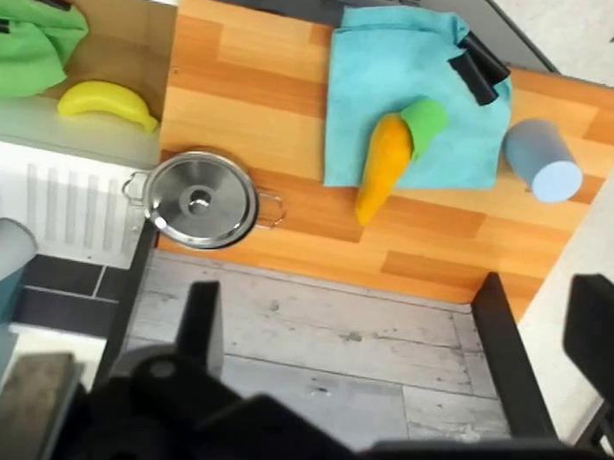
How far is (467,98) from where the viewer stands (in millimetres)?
526

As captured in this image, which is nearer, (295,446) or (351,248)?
(295,446)

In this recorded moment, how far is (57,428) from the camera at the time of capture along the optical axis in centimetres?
9.5

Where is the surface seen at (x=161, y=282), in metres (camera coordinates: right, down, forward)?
(-0.138, 0.050, 0.599)

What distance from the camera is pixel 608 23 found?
107.7 cm

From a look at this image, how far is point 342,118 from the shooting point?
53.3 centimetres

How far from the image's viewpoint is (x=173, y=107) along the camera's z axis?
0.534 metres

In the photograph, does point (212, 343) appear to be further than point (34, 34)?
No

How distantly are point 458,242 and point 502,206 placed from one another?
0.053m

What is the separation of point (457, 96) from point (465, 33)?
0.170 ft

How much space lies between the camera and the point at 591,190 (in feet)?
1.907

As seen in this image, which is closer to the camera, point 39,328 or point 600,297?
point 600,297

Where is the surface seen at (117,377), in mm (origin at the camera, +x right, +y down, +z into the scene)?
(-34, 27, 115)

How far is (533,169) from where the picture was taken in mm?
508

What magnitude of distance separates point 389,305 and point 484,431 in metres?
0.150

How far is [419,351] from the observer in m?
0.600

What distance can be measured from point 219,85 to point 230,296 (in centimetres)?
19.9
